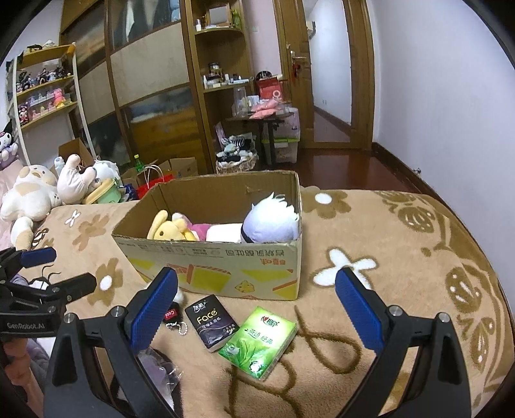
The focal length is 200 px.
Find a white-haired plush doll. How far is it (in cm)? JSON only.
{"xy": [270, 221], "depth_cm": 20.0}
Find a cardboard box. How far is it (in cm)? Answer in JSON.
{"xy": [222, 269], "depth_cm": 21.1}
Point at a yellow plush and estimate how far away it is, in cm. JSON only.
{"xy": [163, 230], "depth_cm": 25.5}
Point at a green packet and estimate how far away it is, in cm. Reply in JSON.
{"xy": [254, 349], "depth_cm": 16.6}
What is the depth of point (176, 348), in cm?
19.3
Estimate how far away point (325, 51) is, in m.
1.292
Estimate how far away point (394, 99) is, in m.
1.206
